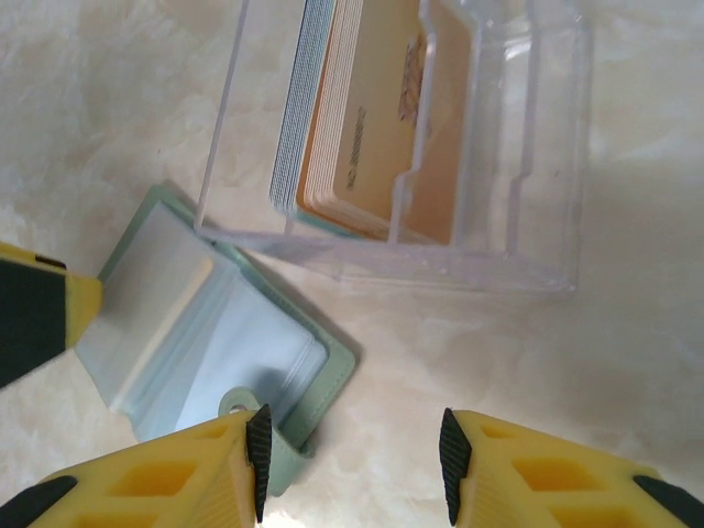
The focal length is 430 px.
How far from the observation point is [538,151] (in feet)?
0.545

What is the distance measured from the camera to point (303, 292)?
0.197 meters

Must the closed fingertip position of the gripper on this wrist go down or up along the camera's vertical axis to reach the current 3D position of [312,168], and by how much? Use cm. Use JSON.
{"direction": "up", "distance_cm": 6.3}

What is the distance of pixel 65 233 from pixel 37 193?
0.055m

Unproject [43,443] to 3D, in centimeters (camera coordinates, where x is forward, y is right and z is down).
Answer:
(24.8, -17.9, 10.1)

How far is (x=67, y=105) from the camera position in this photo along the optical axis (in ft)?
1.042

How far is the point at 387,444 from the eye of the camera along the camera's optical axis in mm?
166

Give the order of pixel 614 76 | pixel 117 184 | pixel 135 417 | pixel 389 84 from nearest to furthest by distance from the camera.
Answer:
pixel 389 84
pixel 614 76
pixel 135 417
pixel 117 184

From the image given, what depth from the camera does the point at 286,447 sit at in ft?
0.534

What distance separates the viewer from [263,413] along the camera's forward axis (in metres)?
0.090

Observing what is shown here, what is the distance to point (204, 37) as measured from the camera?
267 mm

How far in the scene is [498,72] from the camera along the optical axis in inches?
7.08

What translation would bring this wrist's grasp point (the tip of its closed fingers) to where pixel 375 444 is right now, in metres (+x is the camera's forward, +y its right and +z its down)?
(0.075, 0.008, 0.033)

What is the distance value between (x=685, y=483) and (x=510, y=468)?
10.2 centimetres

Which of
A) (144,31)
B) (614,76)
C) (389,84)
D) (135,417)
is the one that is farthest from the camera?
(144,31)

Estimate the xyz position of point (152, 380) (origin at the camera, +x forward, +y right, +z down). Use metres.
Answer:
(0.213, -0.099, 0.055)

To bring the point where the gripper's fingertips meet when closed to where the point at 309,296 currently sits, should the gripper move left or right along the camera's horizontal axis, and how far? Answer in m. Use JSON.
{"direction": "left", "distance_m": 0.020}

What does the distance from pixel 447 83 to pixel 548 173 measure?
0.168 ft

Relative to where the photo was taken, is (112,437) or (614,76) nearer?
(614,76)

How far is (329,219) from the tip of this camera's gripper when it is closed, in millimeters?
60

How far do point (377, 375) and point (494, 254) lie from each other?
66 millimetres

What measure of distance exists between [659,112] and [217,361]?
0.660ft

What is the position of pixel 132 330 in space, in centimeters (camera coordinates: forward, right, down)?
(22.5, -11.5, 3.2)

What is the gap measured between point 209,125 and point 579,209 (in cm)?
19.7

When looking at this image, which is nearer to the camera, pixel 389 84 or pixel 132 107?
pixel 389 84

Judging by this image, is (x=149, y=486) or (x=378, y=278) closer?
(x=149, y=486)

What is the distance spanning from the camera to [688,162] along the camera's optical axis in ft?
0.474
